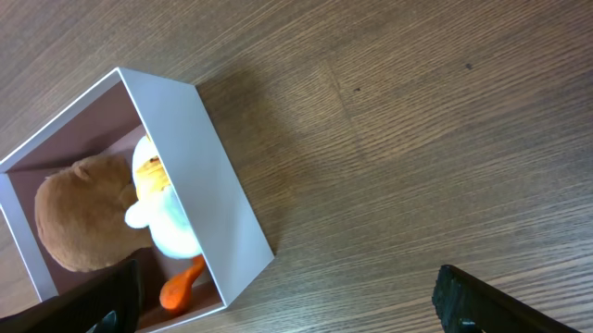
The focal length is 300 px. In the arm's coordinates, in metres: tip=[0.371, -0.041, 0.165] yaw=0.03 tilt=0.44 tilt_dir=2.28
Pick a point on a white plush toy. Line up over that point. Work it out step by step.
White plush toy: pixel (157, 213)
Where the gripper would land: (353, 187)
Error right in the image ≈ -0.156 m
Error up in the image ≈ -0.020 m
Image right, in the arm's axes = (cos(yaw), sin(yaw)) = (cos(0.03), sin(0.03)) = (1.000, 0.030)
Image up, in the arm's axes = (-sin(yaw), cos(yaw)) = (-0.030, 1.000)
Move = error right × image right + error up × image up = -0.156 × (1.000, 0.030) + (-0.020) × (-0.030, 1.000) = (-0.155, -0.025) m
Goal = tip + move = (0.371, -0.041) + (-0.155, -0.025) = (0.216, -0.066) m
Length of the move = √((-0.155)² + (-0.025)²) = 0.157 m
Lined up before moving (within 0.02 m)? 0.157 ≥ 0.02, so no
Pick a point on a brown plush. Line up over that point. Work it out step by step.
Brown plush: pixel (85, 197)
Where the gripper would land: (353, 187)
Error right in the image ≈ -0.237 m
Error up in the image ≈ -0.012 m
Image right, in the arm's axes = (cos(yaw), sin(yaw)) = (cos(0.03), sin(0.03)) = (1.000, 0.030)
Image up, in the arm's axes = (-sin(yaw), cos(yaw)) = (-0.030, 1.000)
Move = error right × image right + error up × image up = -0.237 × (1.000, 0.030) + (-0.012) × (-0.030, 1.000) = (-0.237, -0.019) m
Goal = tip + move = (0.371, -0.041) + (-0.237, -0.019) = (0.134, -0.060) m
Length of the move = √((-0.237)² + (-0.019)²) = 0.238 m
Lined up before moving (within 0.02 m)? 0.238 ≥ 0.02, so no
